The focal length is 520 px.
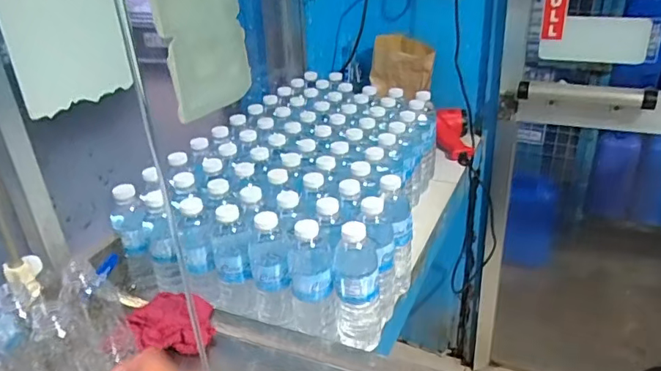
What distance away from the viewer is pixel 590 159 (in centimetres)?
221.8

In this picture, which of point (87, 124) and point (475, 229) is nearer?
point (87, 124)

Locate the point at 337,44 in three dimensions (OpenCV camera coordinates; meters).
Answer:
(0.020, -0.400, 1.489)

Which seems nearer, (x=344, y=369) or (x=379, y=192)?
(x=344, y=369)

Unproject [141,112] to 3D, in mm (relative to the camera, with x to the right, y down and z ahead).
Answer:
(-308, -119, 868)

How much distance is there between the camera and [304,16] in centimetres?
128.5

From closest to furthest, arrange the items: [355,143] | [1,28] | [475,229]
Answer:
[1,28] → [355,143] → [475,229]

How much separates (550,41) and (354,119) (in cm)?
52.2

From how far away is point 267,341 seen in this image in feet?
2.38

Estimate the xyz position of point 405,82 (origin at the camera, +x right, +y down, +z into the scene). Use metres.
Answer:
(0.200, -0.274, 1.386)

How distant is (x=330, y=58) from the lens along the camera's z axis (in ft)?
4.55

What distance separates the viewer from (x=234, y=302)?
2.529 feet

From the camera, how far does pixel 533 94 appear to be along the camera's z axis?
1.23 meters

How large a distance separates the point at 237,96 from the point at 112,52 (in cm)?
32.4

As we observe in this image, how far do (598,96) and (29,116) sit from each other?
112.9 centimetres

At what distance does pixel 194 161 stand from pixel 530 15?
1.56m

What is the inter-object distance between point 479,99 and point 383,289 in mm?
724

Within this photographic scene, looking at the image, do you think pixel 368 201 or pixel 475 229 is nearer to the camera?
pixel 368 201

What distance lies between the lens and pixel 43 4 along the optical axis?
0.70 m

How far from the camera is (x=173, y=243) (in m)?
0.79

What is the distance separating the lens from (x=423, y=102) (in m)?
1.11

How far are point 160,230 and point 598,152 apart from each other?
1.89m

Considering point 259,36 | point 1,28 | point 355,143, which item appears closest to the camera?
point 1,28
